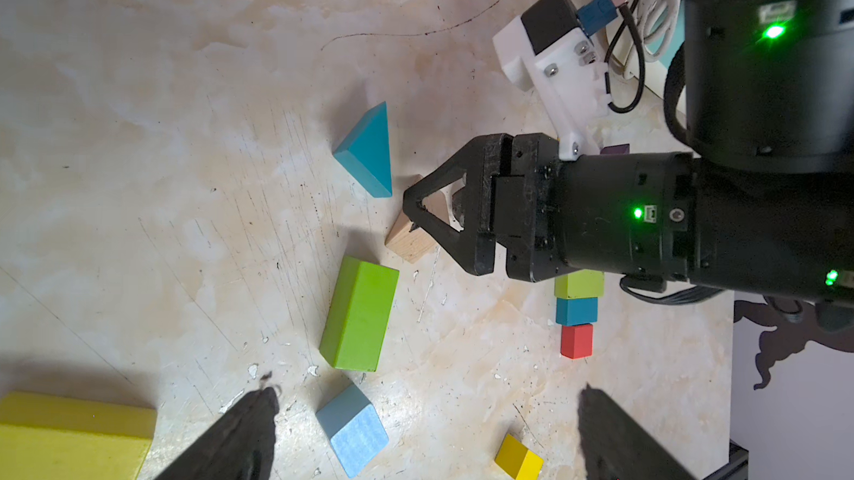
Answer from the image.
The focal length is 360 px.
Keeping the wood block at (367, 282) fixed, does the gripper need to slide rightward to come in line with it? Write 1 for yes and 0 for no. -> 0
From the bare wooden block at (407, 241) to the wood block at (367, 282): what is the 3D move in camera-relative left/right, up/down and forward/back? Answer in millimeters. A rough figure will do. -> Left: 23mm, then down: 19mm, then back: 46mm
